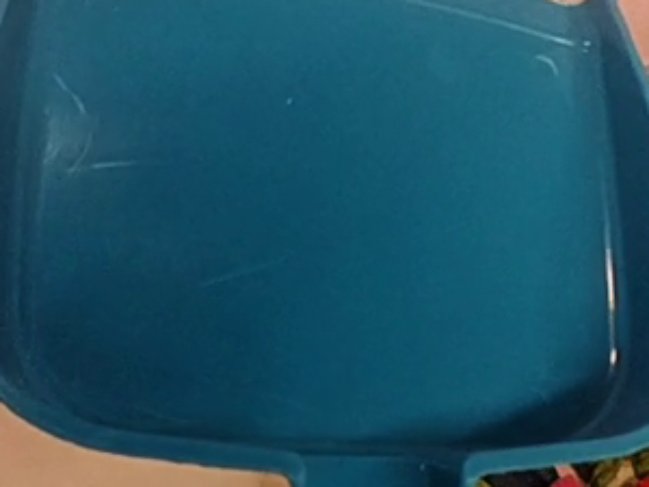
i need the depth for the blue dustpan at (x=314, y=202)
~123 millimetres.
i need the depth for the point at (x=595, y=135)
~142 millimetres.
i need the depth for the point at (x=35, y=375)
~100 millimetres.
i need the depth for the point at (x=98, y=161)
~118 millimetres.
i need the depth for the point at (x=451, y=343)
~118 millimetres.
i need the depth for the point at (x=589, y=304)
~127 millimetres.
